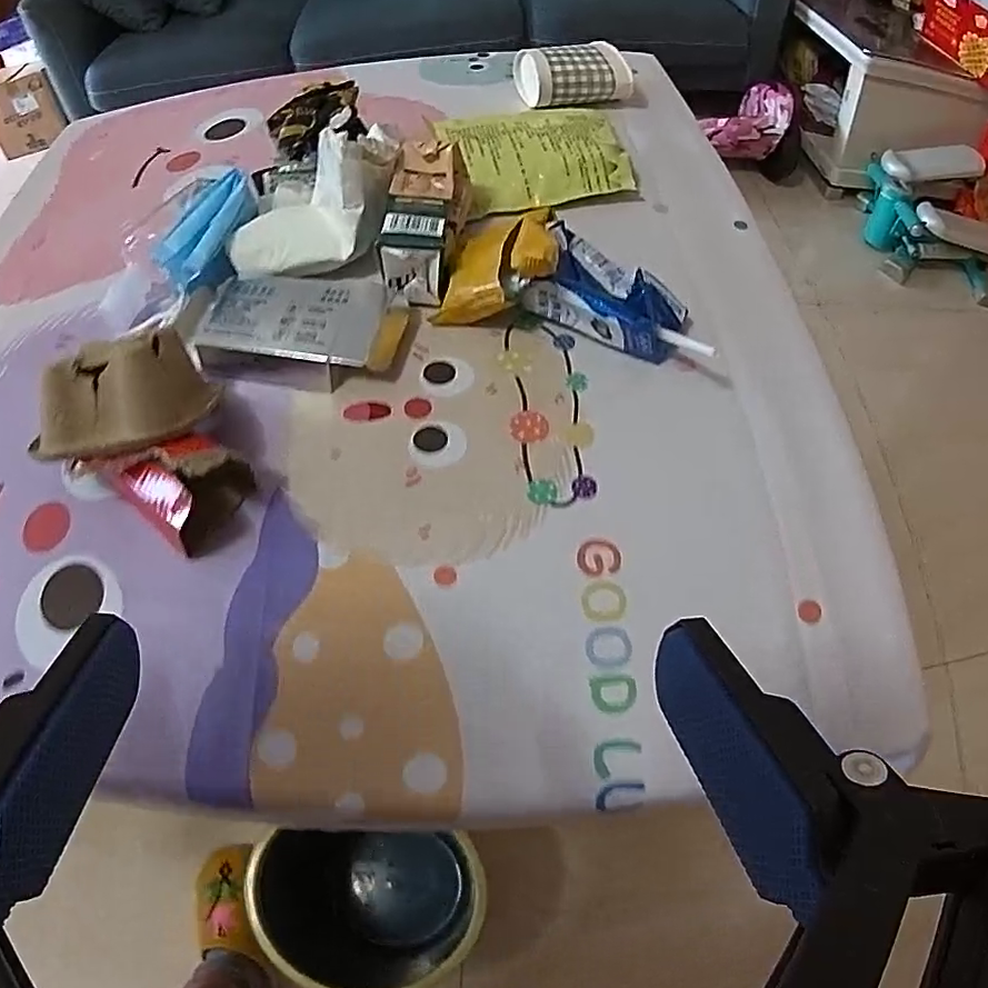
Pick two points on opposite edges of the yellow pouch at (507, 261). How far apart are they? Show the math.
Actual size ≈ 7.4 cm
Endpoints: (447, 284), (559, 243)
Size in pixels = sqrt((559 - 447)^2 + (284 - 243)^2) = 119 px
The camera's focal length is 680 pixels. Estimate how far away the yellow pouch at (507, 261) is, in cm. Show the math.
Depth = focal length * actual size / size in pixels = 680 * 7.4 / 119 = 42.3 cm
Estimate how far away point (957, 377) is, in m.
1.209
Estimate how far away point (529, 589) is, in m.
0.323
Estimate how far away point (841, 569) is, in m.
0.311
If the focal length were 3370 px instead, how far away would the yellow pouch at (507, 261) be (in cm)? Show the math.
Depth = focal length * actual size / size in pixels = 3370 * 7.4 / 119 = 209.6 cm
